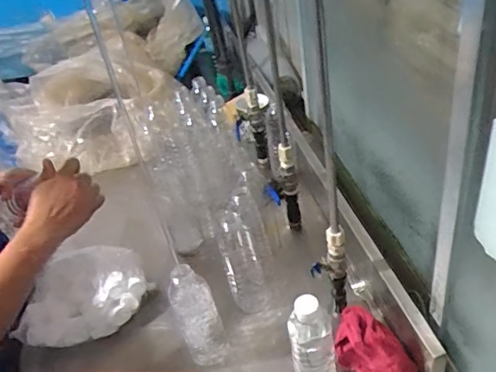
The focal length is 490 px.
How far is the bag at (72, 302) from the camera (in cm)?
87.0
